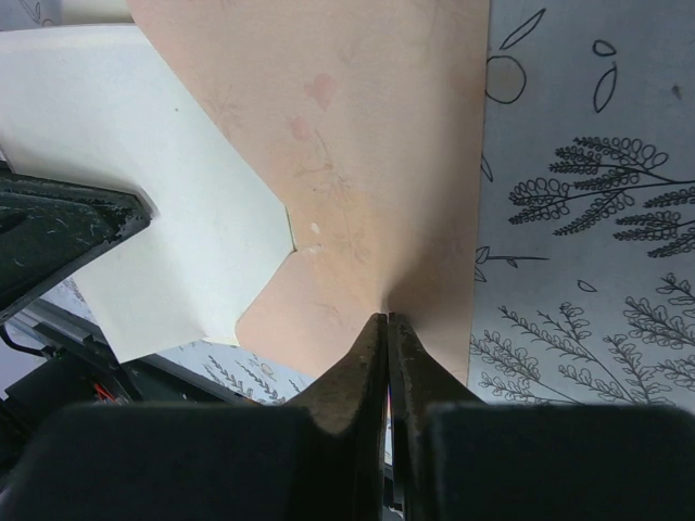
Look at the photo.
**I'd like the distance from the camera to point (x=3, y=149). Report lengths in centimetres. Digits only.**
16

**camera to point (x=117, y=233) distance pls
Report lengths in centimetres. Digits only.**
17

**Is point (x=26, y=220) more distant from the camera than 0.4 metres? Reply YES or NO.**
NO

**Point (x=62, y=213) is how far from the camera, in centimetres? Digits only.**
16

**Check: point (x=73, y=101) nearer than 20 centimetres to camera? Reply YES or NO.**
YES

